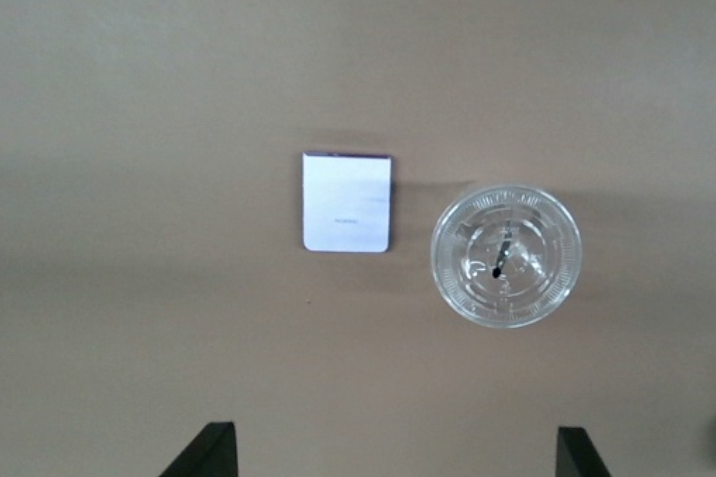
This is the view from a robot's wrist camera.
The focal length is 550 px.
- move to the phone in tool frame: left: 66 mm, up: 56 mm, forward: 328 mm
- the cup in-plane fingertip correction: right: 58 mm, up: 26 mm
